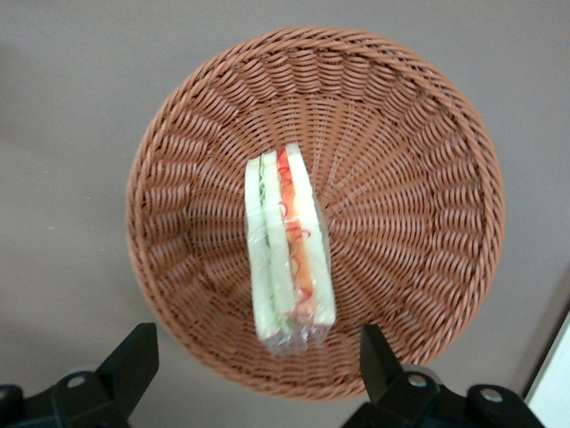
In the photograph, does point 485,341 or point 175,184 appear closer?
point 175,184

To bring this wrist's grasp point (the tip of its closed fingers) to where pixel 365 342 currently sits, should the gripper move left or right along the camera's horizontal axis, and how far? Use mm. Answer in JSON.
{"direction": "right", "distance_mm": 43}

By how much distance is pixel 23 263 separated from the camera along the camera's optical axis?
1.094ft

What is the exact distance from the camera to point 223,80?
0.260m

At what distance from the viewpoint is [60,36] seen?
30.4cm

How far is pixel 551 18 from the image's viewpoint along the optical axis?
293 mm

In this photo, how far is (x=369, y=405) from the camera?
3.44 inches

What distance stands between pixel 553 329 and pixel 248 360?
292 millimetres

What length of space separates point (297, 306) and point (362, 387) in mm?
132

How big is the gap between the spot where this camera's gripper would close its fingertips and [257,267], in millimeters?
63

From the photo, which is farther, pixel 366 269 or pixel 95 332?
pixel 95 332

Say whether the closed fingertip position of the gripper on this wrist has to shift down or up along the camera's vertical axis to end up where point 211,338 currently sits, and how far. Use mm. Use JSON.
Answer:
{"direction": "down", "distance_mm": 50}

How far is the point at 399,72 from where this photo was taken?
0.829 feet

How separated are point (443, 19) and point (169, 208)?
0.286 meters

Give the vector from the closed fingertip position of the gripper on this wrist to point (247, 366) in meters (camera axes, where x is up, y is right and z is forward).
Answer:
(-0.073, -0.022, 0.130)

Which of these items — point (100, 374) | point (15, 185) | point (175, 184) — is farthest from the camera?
point (15, 185)

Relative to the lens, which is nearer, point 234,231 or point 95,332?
point 234,231

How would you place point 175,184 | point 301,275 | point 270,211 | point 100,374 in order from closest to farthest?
point 100,374
point 301,275
point 270,211
point 175,184

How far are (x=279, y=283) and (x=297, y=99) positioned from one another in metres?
0.166

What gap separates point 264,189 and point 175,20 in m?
0.178

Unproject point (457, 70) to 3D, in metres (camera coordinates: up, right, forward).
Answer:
(0.129, 0.149, 0.301)

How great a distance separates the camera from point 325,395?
0.942ft

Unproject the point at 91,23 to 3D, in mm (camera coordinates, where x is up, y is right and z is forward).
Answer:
(171, -173, 302)

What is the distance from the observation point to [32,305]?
33.9cm

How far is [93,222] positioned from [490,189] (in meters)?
0.343

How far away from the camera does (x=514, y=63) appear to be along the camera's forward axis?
29.9cm

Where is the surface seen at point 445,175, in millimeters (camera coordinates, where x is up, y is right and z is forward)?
(36, 131, 284)
